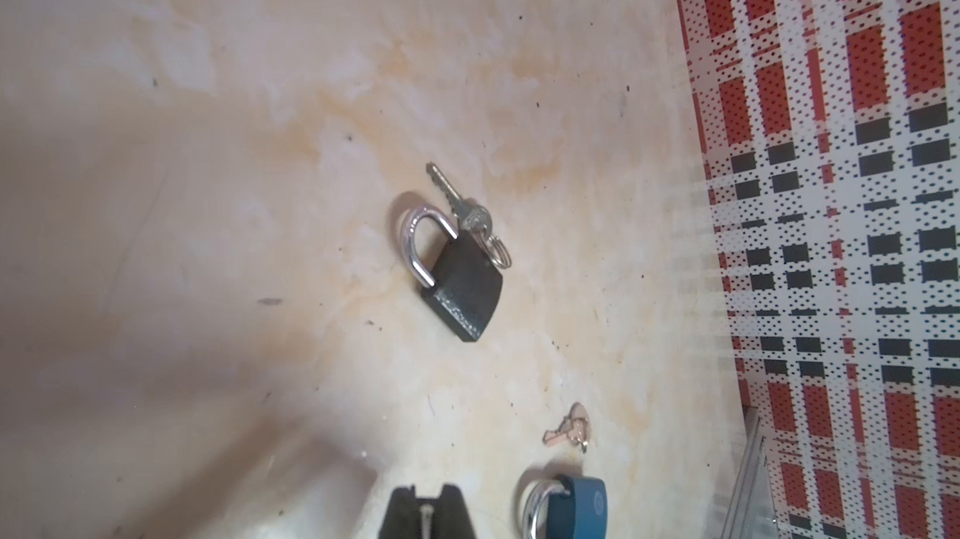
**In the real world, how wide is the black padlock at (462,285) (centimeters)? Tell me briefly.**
Somewhere near 3.1 centimeters.

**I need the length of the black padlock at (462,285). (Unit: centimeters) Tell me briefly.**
I make the black padlock at (462,285) about 5.0 centimeters.

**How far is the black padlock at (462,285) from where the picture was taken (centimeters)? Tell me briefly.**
Roughly 15.0 centimeters.

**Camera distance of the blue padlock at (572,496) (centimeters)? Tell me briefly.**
About 19.0 centimeters from the camera.

